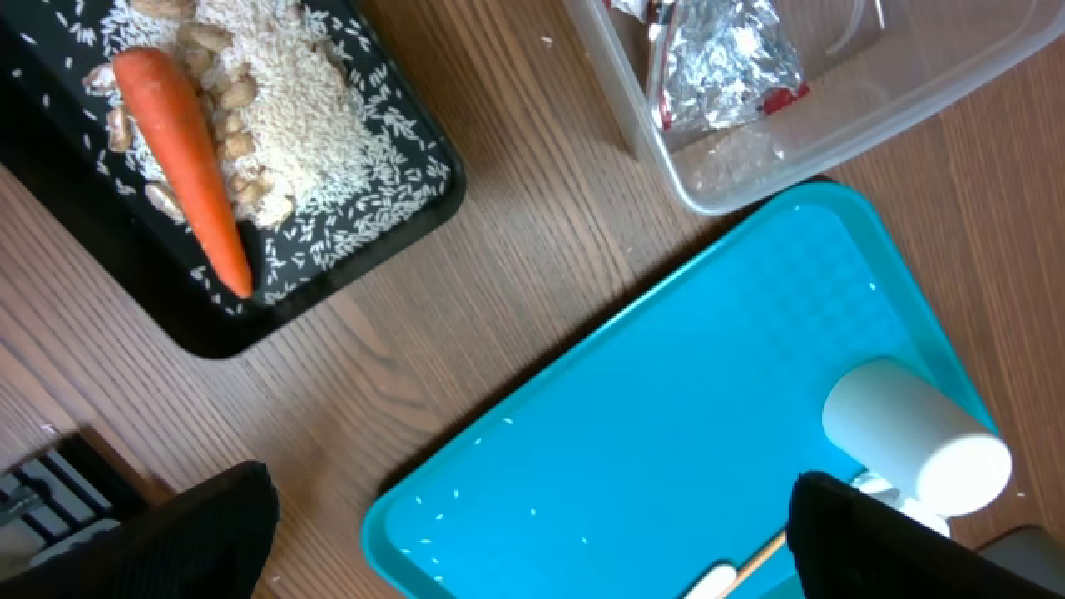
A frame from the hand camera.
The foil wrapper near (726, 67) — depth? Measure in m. 0.284
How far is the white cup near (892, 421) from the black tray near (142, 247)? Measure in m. 0.463
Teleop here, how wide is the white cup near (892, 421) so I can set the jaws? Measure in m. 0.064
